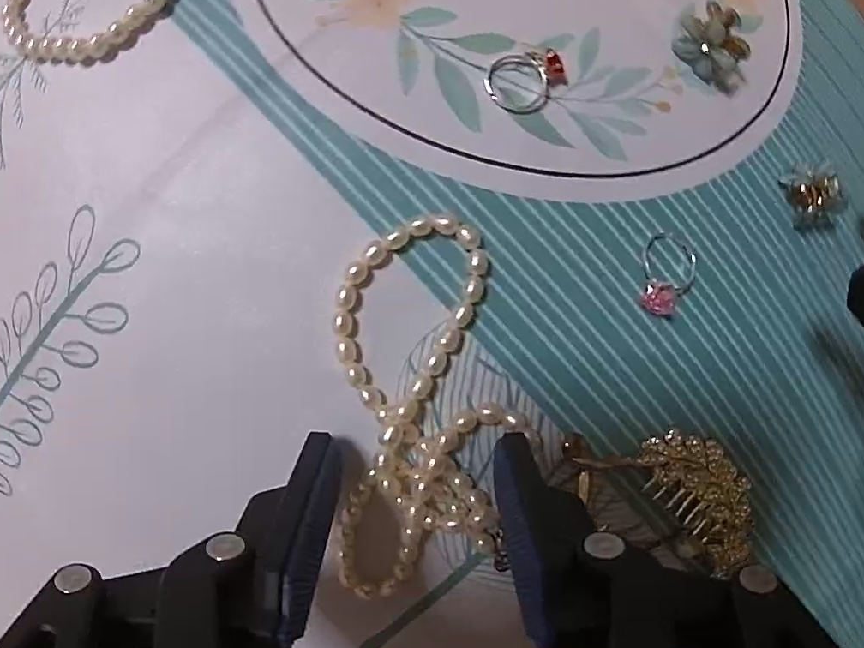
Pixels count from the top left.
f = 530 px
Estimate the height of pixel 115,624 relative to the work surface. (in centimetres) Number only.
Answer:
6.4
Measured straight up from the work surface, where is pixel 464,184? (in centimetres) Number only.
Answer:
0.0
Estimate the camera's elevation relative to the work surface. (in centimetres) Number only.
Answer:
13.0
